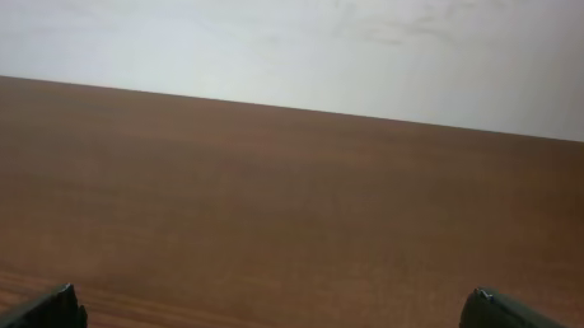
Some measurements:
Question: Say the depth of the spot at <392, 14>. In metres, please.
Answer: 0.554 m, roughly.

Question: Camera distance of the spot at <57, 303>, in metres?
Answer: It's 0.083 m away.

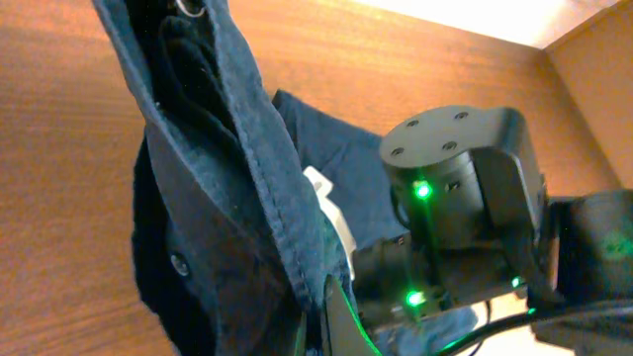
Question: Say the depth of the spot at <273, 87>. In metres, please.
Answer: 0.386 m, roughly.

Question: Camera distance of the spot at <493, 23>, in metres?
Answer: It's 0.708 m away.

